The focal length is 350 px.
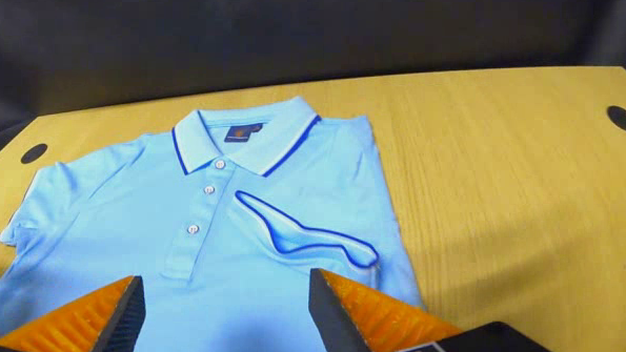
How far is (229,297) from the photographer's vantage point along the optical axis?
0.724 ft

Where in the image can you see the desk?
[528, 190]

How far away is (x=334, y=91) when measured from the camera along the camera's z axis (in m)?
0.41

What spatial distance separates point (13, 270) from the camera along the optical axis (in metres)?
0.23

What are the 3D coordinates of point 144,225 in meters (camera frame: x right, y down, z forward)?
(-0.150, 0.055, 0.277)

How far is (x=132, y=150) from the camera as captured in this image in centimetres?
36.7

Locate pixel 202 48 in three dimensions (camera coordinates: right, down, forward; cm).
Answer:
(-13.7, -18.6, 38.7)

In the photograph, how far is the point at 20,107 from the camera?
44.1cm

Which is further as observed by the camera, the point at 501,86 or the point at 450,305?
the point at 501,86

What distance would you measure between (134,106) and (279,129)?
0.26 metres

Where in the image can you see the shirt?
(223, 338)

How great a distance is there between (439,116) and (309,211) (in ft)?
0.62

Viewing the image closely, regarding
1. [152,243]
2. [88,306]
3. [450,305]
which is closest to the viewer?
[88,306]

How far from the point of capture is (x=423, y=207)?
26.5cm

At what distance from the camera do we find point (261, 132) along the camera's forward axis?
35.7cm

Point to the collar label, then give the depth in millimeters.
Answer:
[242,130], 376 millimeters

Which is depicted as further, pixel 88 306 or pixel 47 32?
pixel 47 32

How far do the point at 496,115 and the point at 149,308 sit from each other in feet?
1.28

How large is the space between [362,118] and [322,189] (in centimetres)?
10.8

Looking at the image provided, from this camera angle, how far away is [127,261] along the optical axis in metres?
0.25
